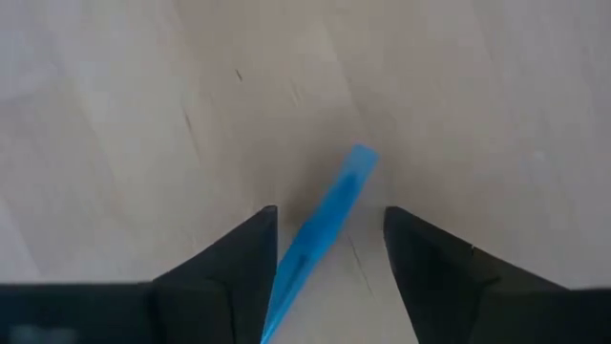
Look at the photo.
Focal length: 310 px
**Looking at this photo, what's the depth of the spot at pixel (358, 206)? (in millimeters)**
112 millimetres.

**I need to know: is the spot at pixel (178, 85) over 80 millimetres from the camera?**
Yes.

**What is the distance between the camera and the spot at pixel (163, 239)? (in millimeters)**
119 millimetres.

